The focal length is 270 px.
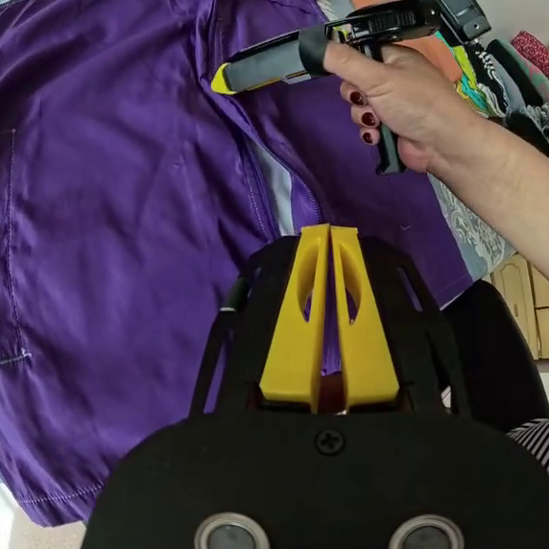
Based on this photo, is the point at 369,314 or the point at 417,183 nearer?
the point at 369,314

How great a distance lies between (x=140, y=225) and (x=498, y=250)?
2.711 feet

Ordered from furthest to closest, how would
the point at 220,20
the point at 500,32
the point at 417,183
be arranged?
the point at 500,32
the point at 417,183
the point at 220,20

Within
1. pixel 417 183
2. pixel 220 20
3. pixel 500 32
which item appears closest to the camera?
pixel 220 20

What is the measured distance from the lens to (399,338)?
72 mm

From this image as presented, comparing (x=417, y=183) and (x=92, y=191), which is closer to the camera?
(x=92, y=191)

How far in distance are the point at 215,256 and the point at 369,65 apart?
193 millimetres

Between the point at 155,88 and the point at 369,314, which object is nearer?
the point at 369,314

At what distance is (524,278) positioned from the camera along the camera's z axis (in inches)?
48.76

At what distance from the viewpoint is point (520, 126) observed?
0.666 m

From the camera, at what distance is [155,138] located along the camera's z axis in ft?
0.753

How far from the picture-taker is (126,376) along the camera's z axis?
0.190m

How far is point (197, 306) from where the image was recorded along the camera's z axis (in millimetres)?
224

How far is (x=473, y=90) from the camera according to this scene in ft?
1.851

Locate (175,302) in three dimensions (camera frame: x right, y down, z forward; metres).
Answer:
(-0.082, 0.024, 0.217)

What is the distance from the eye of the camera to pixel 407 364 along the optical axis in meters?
0.066

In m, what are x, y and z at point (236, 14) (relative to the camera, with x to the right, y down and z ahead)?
(-0.081, -0.381, 0.288)

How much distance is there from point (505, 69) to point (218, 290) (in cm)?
153.7

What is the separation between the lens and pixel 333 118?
0.341m

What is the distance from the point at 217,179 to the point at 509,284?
6.366 ft

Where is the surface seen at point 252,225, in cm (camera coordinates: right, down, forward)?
(-2.2, -4.7, 26.0)

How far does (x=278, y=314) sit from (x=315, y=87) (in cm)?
38.6

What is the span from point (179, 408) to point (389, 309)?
7.66 inches
